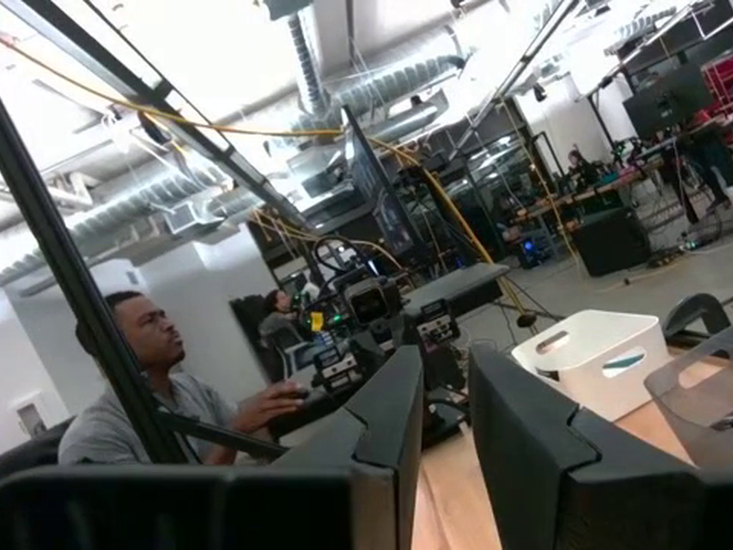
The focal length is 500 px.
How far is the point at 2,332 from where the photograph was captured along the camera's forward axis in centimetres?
451.0

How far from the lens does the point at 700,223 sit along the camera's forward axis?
3.991 meters

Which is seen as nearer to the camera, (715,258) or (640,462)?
(640,462)

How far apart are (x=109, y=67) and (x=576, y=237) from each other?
12.611ft

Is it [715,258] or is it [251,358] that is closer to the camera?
[715,258]

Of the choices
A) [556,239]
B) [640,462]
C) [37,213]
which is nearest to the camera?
[640,462]

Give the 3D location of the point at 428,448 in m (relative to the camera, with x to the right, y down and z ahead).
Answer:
(0.095, 0.263, 0.745)

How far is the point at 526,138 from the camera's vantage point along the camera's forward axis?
16.948 feet

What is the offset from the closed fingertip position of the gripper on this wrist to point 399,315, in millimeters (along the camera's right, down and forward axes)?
(24, 32, 518)

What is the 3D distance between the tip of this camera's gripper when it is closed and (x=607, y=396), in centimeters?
50.9

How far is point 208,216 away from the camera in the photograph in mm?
5097

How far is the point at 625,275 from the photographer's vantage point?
13.205ft

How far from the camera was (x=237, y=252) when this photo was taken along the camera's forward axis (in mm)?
5456

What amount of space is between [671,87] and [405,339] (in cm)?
424.6

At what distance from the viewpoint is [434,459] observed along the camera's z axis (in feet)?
2.282

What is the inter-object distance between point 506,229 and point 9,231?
454.6 centimetres

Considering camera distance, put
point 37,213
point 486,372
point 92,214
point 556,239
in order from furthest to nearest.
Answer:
1. point 556,239
2. point 92,214
3. point 37,213
4. point 486,372

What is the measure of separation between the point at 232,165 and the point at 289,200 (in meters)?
1.090

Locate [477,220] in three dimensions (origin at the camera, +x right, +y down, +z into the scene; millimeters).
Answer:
(1229, -597, 5391)

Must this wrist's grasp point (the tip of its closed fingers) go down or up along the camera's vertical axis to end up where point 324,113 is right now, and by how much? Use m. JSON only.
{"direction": "up", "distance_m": 1.421}

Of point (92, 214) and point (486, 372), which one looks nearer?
point (486, 372)

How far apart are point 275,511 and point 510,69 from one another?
5453 millimetres

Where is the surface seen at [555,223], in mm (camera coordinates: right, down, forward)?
(2041, -553, 5203)

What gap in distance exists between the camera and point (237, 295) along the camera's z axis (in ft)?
17.799

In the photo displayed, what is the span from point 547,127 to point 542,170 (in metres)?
0.453

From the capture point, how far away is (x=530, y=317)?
57.78 inches

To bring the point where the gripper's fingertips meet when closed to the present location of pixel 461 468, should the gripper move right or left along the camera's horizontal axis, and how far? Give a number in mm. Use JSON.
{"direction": "right", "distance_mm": 105}
